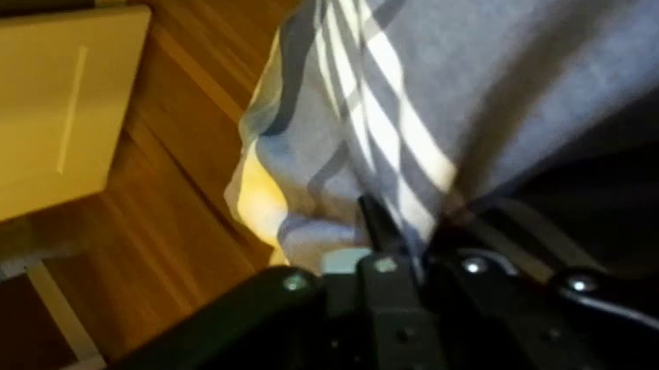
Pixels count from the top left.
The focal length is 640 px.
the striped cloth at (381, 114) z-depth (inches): 6.1
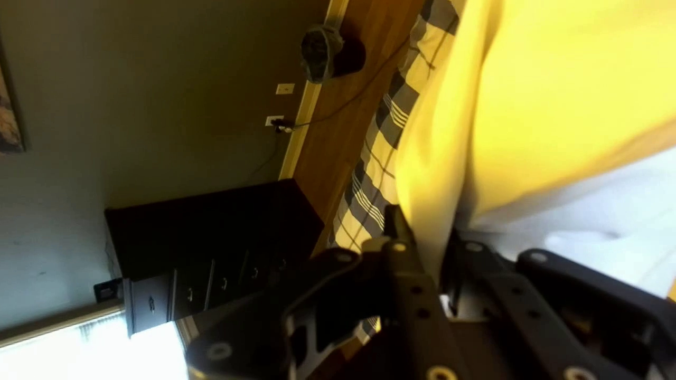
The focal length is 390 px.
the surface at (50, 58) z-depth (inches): 59.7
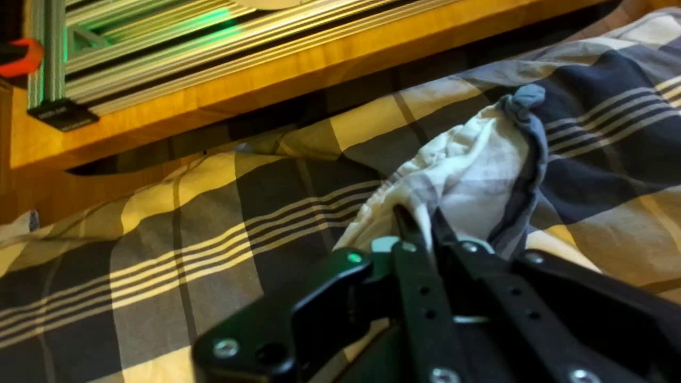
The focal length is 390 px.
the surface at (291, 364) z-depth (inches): 3.4
